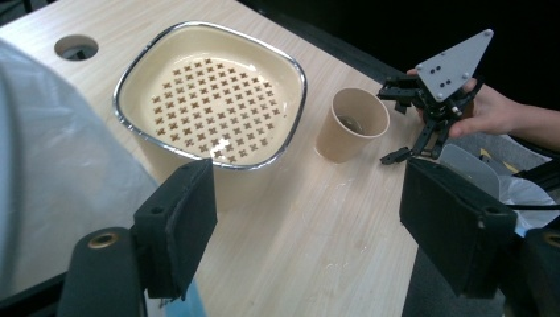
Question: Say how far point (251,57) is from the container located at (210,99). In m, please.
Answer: 0.063 m

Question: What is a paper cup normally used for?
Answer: Holding drinks

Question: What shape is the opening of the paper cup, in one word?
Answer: Round

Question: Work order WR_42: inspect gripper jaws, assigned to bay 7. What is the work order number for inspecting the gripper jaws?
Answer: The work order number is WR_42.

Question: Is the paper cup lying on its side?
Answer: No, the paper cup is standing upright.

